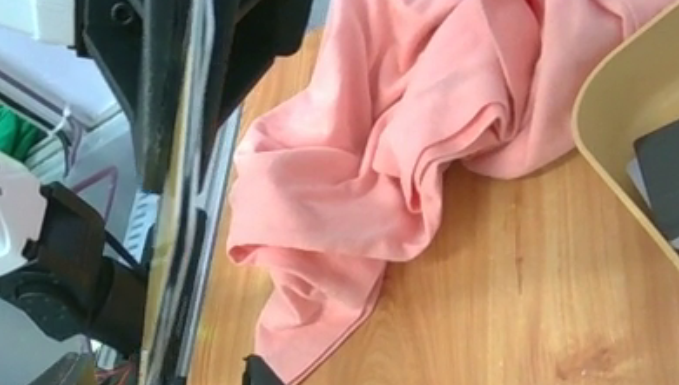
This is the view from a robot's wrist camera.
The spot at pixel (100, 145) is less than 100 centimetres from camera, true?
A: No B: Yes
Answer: B
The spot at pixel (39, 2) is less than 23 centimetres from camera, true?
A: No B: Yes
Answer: A
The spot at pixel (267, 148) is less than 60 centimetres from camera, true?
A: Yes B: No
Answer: A
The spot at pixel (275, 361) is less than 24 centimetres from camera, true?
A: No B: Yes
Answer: A
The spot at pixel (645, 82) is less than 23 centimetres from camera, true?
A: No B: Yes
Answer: A
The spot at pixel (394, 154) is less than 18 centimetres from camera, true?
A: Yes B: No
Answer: B
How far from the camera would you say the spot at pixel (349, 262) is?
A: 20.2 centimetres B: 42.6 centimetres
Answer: B
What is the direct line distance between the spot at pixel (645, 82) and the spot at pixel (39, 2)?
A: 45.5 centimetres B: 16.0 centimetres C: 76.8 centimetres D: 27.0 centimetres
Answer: D
